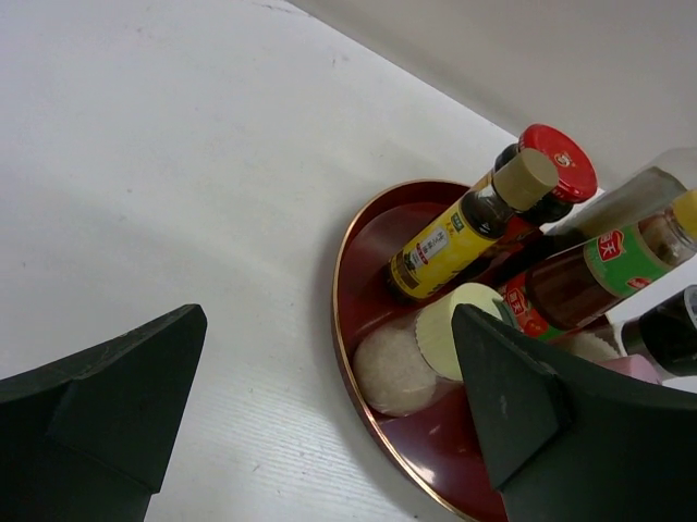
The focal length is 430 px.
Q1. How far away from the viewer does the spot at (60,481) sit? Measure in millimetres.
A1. about 76 millimetres

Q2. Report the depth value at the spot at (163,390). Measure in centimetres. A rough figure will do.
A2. about 12 centimetres

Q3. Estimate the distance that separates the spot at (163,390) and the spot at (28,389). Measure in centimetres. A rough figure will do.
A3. about 4 centimetres

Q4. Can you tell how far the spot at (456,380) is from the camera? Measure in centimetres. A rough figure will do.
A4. about 24 centimetres

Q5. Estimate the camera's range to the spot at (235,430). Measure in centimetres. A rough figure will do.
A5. about 25 centimetres

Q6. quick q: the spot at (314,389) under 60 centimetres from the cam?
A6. yes

